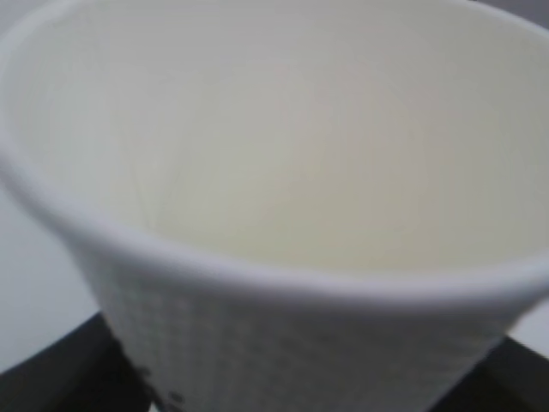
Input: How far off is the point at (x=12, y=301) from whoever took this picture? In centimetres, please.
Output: approx. 23.7 cm
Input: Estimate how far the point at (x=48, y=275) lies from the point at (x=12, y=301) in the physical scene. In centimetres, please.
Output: approx. 2.3 cm
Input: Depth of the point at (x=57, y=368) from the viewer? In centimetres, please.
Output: approx. 7.1 cm
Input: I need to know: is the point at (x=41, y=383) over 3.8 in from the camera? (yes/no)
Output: no
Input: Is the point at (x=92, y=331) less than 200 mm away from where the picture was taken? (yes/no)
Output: yes
